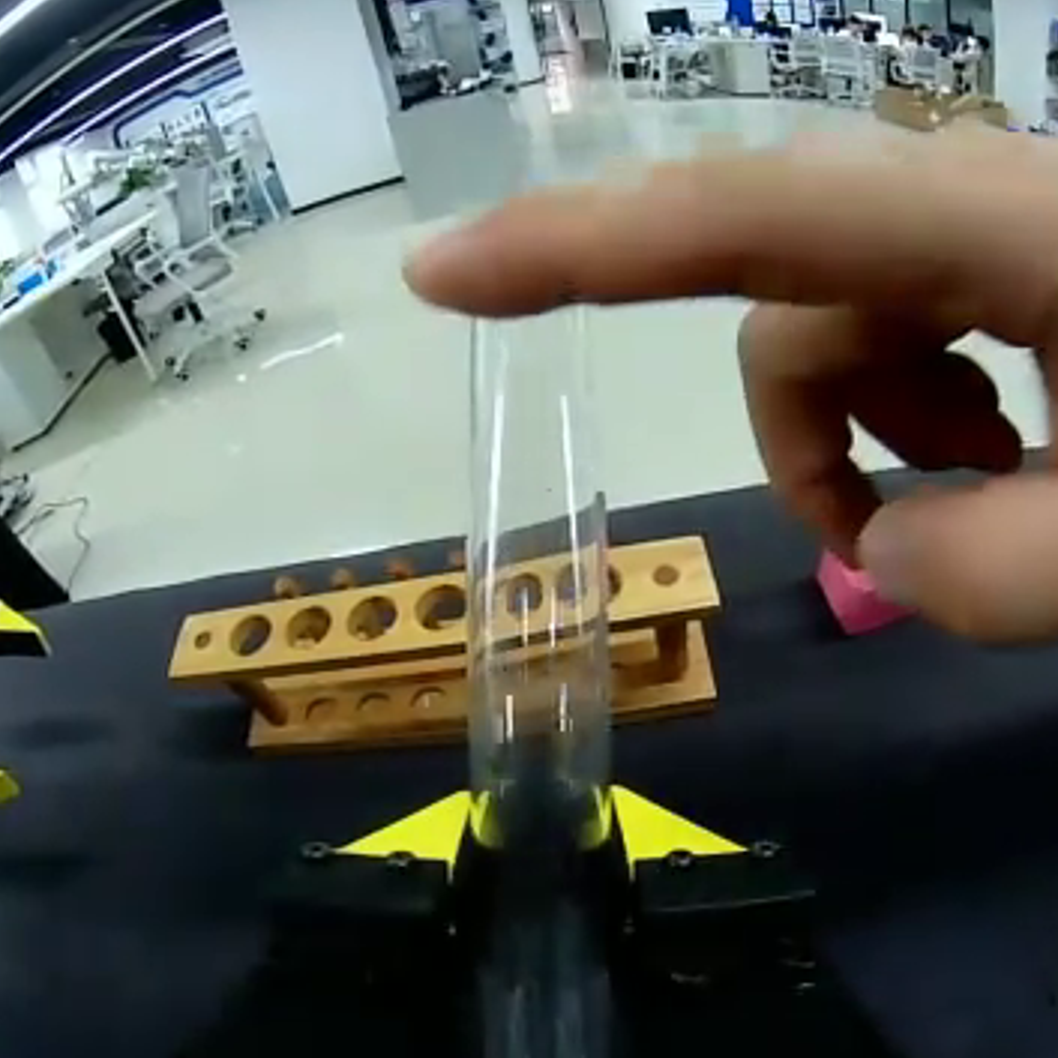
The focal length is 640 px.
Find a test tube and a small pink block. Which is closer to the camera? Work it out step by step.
Test tube: pixel (534, 549), depth ~ 10.1 cm
Small pink block: pixel (855, 603), depth ~ 28.6 cm
Depths: 10.1 < 28.6
Closer: test tube
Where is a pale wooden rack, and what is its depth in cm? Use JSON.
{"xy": [355, 663], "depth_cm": 23.9}
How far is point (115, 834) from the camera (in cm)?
27.4
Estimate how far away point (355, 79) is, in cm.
341.8
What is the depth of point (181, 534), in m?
1.753
